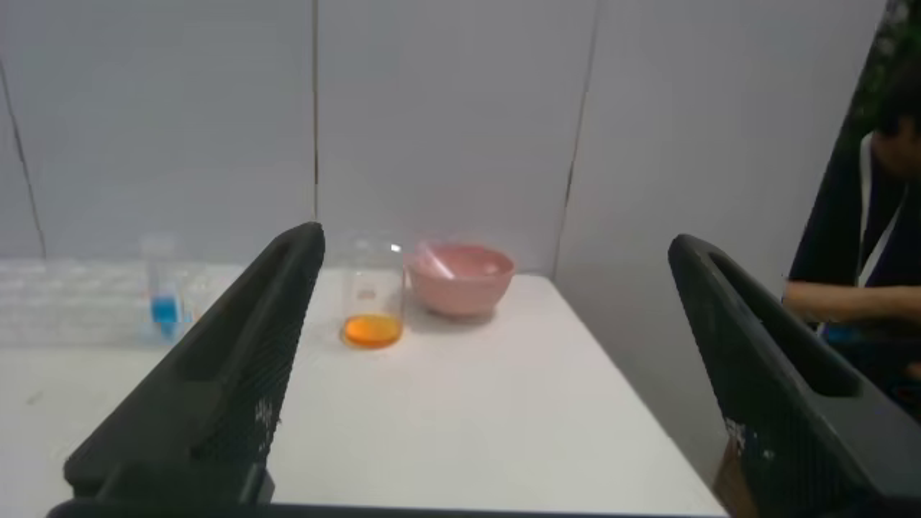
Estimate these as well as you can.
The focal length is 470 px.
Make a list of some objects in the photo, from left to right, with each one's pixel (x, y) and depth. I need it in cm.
clear plastic bottle: [159, 251]; 71.7 cm
glass beaker: [373, 279]; 57.3 cm
pink bowl: [452, 279]; 57.0 cm

